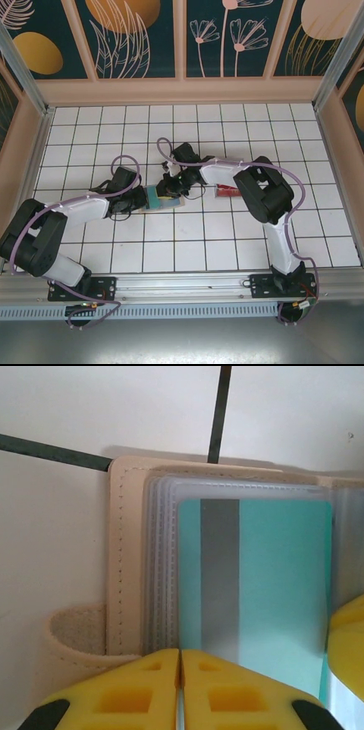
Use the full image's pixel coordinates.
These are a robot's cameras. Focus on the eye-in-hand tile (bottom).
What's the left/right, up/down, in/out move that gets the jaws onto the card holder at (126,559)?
0.6 in to the left / 1.0 in up / 0.5 in forward
